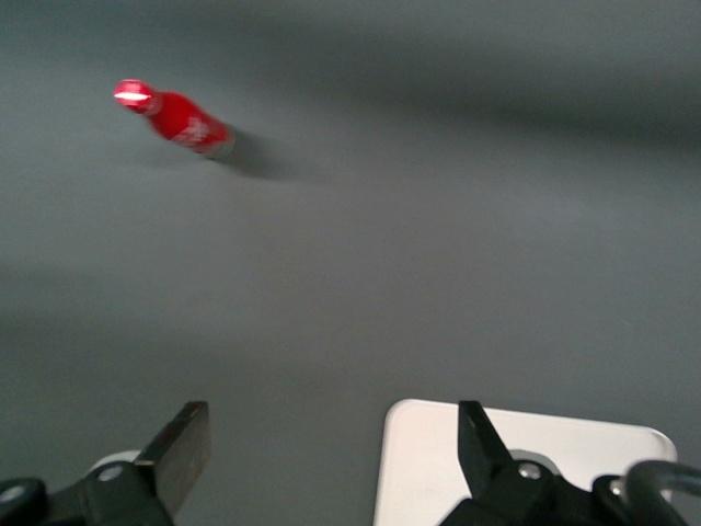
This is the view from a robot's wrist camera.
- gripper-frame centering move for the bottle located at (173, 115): Left: 17.5 centimeters, up: 16.7 centimeters
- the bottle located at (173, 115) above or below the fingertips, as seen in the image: Above
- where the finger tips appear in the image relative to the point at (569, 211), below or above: Below
